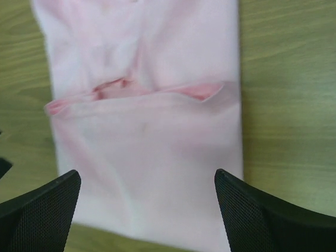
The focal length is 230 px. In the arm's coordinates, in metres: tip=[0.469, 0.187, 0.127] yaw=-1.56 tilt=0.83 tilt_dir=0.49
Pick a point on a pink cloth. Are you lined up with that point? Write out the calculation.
Pink cloth: at (148, 136)
Going straight down, the gripper lands at: (196, 146)
Error right in the picture ≈ -0.058 m
Error up in the picture ≈ 0.009 m
Picture right, in the arm's axes = (cos(yaw), sin(yaw)) = (cos(-1.56), sin(-1.56)) = (0.011, -1.000)
Picture up, in the arm's axes = (-sin(yaw), cos(yaw)) = (1.000, 0.011)
Move = error right · picture right + error up · picture up = -0.058 · (0.011, -1.000) + 0.009 · (1.000, 0.011) = (0.008, 0.058) m
Target = tip + move = (0.469, 0.187) + (0.008, 0.058) = (0.477, 0.245) m
Length of the move = √(0.008² + 0.058²) = 0.059 m
Lined up (within 0.02 m)? 0.059 ≥ 0.02, so no
